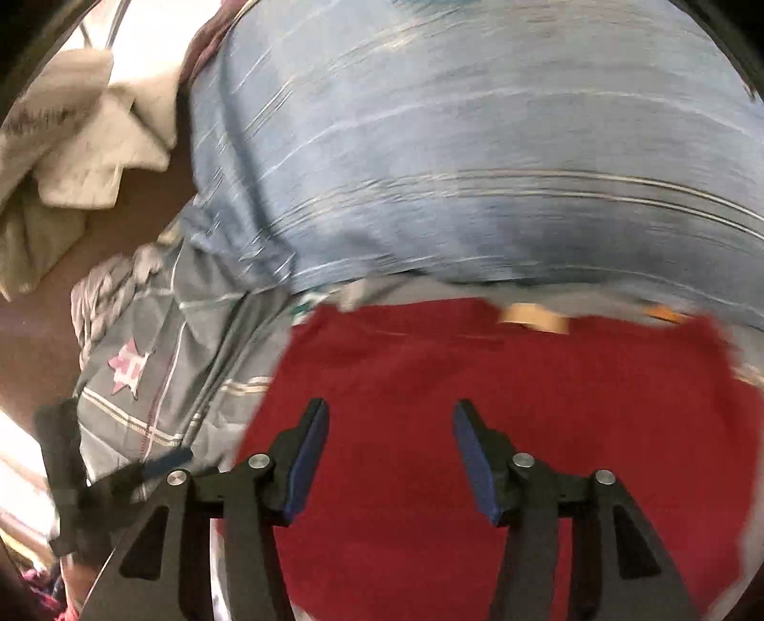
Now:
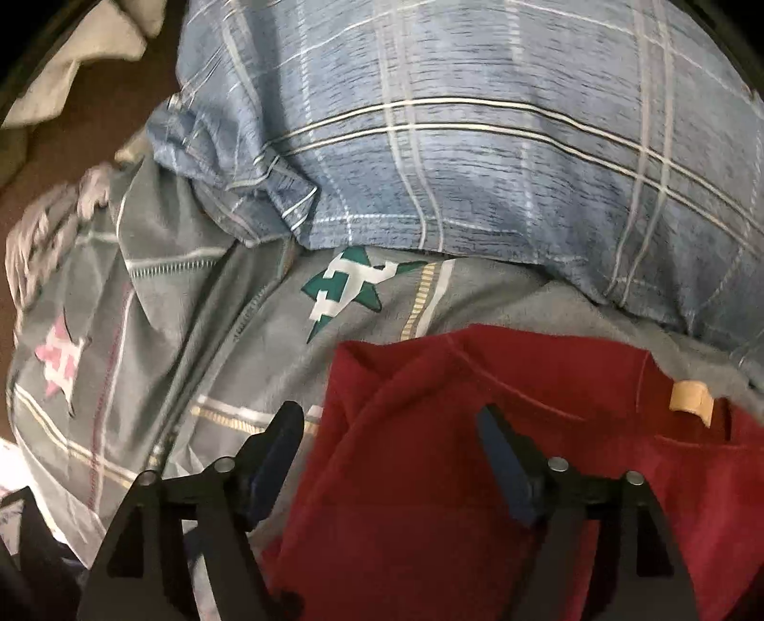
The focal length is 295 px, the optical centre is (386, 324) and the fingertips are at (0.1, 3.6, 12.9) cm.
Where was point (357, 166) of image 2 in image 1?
[310, 236]
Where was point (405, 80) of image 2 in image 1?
[324, 183]
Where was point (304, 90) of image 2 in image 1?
[276, 193]
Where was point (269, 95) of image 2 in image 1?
[257, 199]
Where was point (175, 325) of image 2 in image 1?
[213, 339]
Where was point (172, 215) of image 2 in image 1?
[206, 276]
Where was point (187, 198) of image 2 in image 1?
[215, 267]
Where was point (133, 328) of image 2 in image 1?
[186, 342]
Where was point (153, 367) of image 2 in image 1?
[198, 364]
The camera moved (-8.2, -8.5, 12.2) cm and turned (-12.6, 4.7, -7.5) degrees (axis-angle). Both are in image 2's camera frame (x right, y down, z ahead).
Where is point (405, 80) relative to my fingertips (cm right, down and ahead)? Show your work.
Same point in image 1: (324, 183)
Lens distortion: too large to triangulate
Depth ~ 12.7 cm
Right of the camera ~ 1.1 cm
Down from the camera ~ -14.2 cm
Offset = (right, down, depth) - fingertips = (1.1, -14.2, 12.7) - (0.1, 3.6, 12.9) = (1.0, -17.8, -0.2) cm
Is that point where the fingertips would close? no
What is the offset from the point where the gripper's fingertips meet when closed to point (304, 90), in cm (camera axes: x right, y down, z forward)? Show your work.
Same point in image 1: (276, 193)
Lens distortion: significant, but it mostly cancels in the depth
Corrected for the turn = (276, 193) rotated by (12.6, -4.7, 7.5) degrees = (255, 80)
Parallax in x = 255 - 304 = -49 px
Pixels from centre = 255 - 386 = -131 px
Depth = (focal length * move right - pixels from centre * move ahead) / parallax = (295 * (-8.2) - (-131) * 12.2) / (-49) = (-2419 - (-1598.2)) / (-49) = -820.8 / (-49) = 16.8 cm
Right of the camera ~ -6.3 cm
Down from the camera ~ -18.2 cm
Offset = (right, down, depth) - fingertips = (-6.3, -18.2, 16.8) - (0.1, 3.6, 12.9) = (-6.4, -21.8, 3.9) cm
Is that point where the fingertips would close? no
